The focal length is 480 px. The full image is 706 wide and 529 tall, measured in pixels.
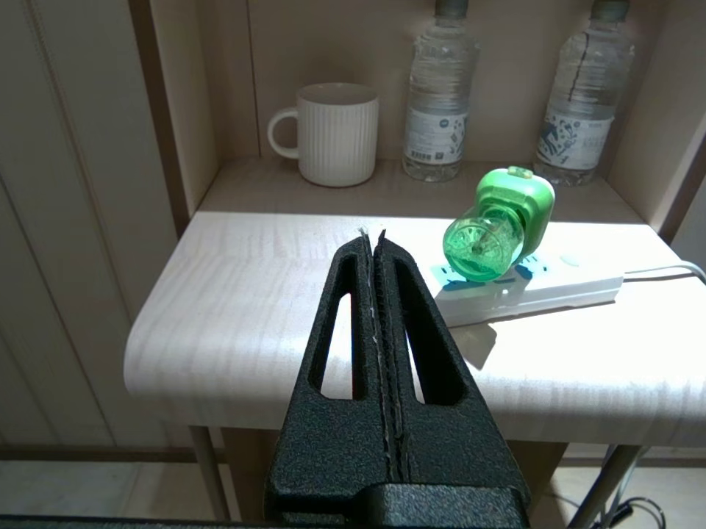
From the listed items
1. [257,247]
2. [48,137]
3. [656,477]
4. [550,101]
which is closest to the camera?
[257,247]

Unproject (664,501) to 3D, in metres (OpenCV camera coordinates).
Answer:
(0.638, 0.487, 1.003)

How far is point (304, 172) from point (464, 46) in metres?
0.212

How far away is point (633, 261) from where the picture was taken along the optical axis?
44.3 centimetres

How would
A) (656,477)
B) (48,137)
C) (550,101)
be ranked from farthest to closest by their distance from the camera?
(656,477)
(48,137)
(550,101)

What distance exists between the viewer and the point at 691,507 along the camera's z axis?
99.2 centimetres

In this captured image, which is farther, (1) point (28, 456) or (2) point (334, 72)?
(1) point (28, 456)

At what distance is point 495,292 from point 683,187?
0.240 m

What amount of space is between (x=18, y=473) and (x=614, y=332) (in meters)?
1.289

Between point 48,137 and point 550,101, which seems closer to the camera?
point 550,101

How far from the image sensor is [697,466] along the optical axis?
1051 millimetres

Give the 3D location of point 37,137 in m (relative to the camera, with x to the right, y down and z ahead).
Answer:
(-0.429, -0.173, 0.626)

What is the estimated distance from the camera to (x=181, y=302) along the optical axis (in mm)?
386

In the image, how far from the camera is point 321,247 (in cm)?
45.3

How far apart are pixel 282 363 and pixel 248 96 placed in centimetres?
35.9

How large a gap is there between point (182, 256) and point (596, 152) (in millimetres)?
451

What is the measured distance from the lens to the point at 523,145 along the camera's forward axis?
602 millimetres

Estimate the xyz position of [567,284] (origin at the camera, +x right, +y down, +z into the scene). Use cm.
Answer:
(16.2, 1.5, 37.0)

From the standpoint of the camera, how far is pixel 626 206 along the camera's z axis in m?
0.525

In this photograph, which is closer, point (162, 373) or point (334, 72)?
point (162, 373)

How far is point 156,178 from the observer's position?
658 mm

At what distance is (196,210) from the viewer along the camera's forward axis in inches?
19.64

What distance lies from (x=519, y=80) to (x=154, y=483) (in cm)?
108.5
